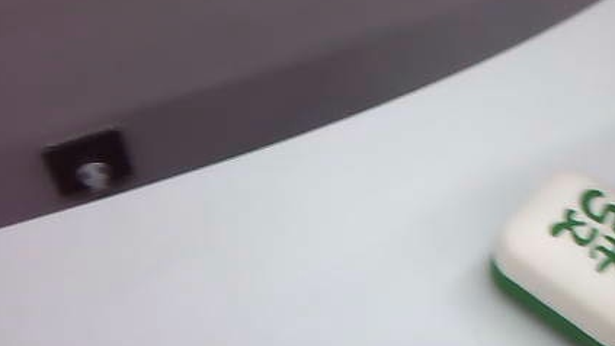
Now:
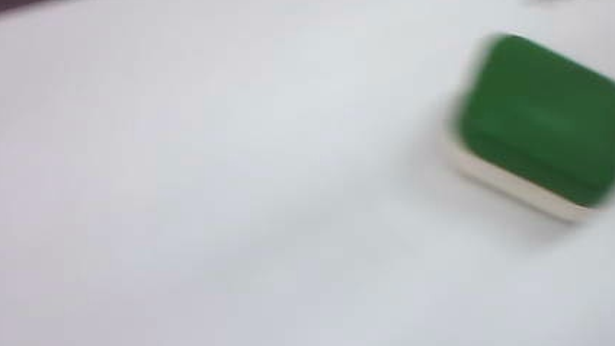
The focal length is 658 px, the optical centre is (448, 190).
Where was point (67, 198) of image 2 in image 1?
[213, 341]
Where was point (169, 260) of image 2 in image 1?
out of view
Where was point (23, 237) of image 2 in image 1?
out of view
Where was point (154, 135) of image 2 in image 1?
[289, 280]
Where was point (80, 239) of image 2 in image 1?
out of view
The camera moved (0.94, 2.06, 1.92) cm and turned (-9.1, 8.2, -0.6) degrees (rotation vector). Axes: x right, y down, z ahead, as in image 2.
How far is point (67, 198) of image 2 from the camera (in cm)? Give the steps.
Same point in image 1: (213, 341)
Lens distortion: small
With the camera's turn undone = (213, 341) rotated by (9.1, -8.2, 0.6) degrees = (106, 237)
Shift in x = 106 - 67 = 39 px
Pixels from centre = 106 - 448 = -342 px
Depth = (focal length × move right - pixels from centre × move ahead) / shift = (658 × 0.94 - (-342) × 1.92) / 39 = (618.52 - (-656.64)) / 39 = 1275.16 / 39 = 32.7 cm
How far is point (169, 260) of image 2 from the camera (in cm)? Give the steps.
Same point in image 1: out of view, so can't triangulate
Depth ≈ 32.6 cm
